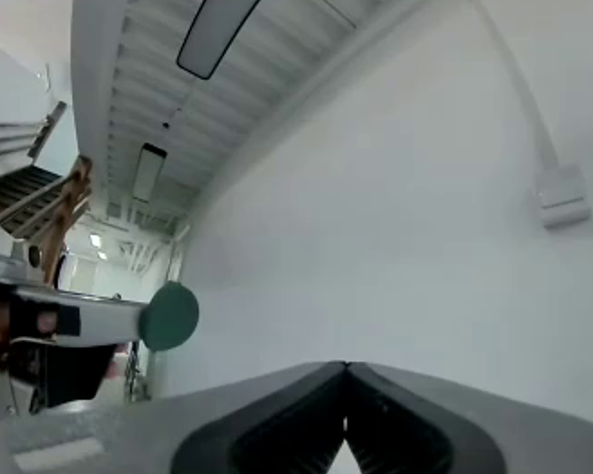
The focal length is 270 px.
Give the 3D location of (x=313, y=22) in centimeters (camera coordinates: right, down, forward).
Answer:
(4.8, -112.5, 121.9)

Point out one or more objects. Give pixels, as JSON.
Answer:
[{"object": "green disc", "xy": [169, 312]}]

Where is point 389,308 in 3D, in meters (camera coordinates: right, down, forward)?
(0.207, 0.164, 0.584)

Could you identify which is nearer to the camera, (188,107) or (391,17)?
(391,17)

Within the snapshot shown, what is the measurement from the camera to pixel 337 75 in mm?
1164

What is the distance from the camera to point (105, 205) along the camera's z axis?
12.283 ft

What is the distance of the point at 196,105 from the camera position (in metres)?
1.962

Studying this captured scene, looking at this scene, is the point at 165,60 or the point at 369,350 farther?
the point at 165,60

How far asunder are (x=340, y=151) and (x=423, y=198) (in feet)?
1.448

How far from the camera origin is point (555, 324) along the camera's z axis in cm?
29.2

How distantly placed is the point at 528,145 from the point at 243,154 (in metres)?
1.948

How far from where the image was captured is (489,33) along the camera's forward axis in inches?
19.84

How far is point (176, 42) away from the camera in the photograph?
1.442m

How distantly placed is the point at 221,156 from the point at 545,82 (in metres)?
2.547

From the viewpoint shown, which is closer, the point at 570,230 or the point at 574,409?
the point at 574,409

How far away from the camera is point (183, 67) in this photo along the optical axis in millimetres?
1230

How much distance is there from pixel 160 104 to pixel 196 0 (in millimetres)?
975

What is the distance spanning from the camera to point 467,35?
1.861 ft
